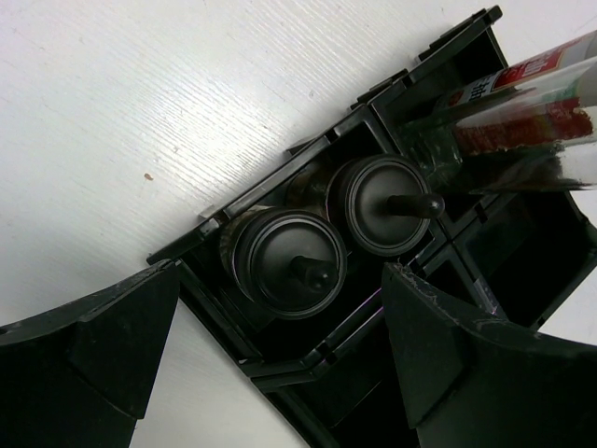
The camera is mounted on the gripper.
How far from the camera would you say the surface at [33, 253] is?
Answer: Around 25.6 centimeters.
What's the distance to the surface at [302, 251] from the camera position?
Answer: Around 20.3 centimeters.
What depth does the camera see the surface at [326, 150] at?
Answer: Around 26.4 centimeters.
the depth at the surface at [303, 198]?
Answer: Around 27.0 centimeters.
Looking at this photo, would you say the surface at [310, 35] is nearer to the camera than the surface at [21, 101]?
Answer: No.
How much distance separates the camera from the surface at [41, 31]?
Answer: Around 25.0 centimeters.
